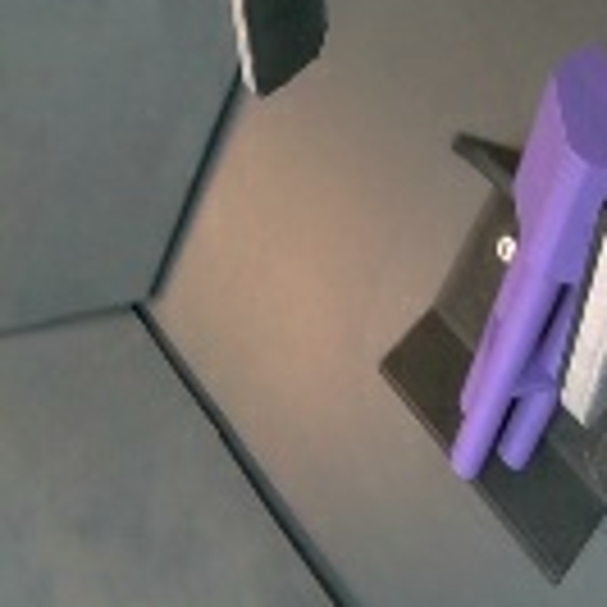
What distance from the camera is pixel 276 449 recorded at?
459 millimetres

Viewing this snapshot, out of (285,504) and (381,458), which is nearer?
(381,458)

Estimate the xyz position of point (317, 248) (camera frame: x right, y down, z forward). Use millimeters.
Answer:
(9, -24, 432)

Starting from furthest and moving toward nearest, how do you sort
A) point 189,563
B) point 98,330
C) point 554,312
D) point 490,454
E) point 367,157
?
point 98,330 → point 189,563 → point 367,157 → point 490,454 → point 554,312

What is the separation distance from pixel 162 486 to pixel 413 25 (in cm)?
26.4

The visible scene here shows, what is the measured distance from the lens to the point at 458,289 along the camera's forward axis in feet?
1.215

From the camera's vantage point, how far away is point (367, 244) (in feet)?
1.346

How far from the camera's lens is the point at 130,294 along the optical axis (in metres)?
0.509

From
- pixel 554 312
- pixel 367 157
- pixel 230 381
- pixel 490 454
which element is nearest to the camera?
pixel 554 312

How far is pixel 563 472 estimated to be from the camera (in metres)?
0.339

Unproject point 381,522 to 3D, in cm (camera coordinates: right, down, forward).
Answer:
(4.6, 9.7, 41.5)

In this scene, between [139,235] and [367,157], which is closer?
[367,157]

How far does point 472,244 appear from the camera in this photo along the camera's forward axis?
36.4cm

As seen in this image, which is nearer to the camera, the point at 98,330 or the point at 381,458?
the point at 381,458

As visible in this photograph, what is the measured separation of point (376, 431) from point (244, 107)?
0.174 metres

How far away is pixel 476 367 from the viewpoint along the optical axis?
32.0cm

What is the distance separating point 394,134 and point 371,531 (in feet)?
0.572

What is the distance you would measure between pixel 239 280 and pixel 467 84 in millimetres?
178

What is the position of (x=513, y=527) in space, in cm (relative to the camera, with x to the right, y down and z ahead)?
(10.0, 8.0, 32.8)

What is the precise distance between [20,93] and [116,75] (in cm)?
5.9

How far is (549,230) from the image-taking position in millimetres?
235

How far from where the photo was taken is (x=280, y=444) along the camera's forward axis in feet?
1.498

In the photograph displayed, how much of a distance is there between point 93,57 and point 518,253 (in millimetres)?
288
